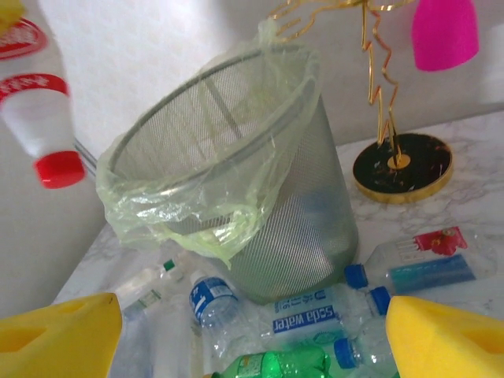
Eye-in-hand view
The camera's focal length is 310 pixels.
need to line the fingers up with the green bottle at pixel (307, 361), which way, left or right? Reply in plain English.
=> The side of the gripper that the green bottle at pixel (307, 361) is on is the right.
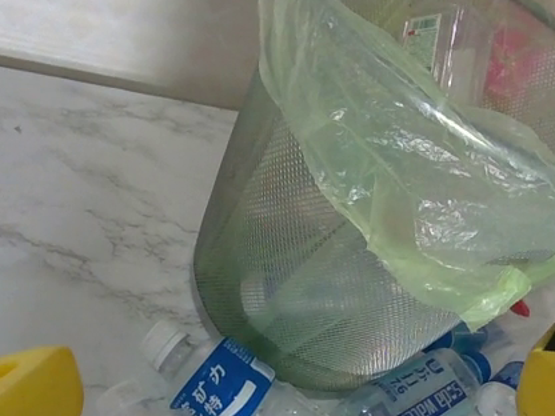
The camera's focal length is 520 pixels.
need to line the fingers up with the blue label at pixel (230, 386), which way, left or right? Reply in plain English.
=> The side of the gripper that the blue label at pixel (230, 386) is on is the left.
